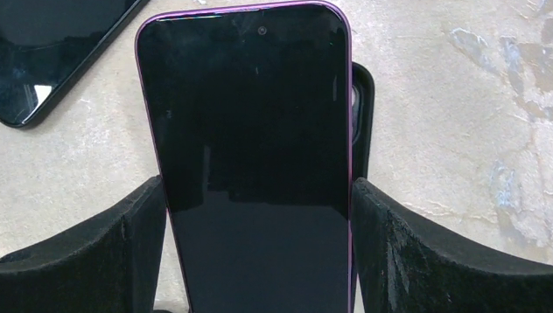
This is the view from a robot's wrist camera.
Tell me the distance from the viewpoint to the black phone case seen at (363,114). In metres, please.
=> 0.195 m
Range to the purple-edged phone seen at (253,158), in metres?
=> 0.131 m
Tell me which of the point at (229,209) and the point at (520,153) sits nearer to the lens.
=> the point at (229,209)
Work out how much farther the point at (227,282) lies from the camera than the point at (77,267) does. In metres, please.
=> 0.085 m
Quick sanity check: the point at (444,141) more than 0.3 m out from the camera?
=> no
Find the distance between the point at (45,67) and the purple-edged phone seen at (253,158). In metres, please.
=> 0.140 m
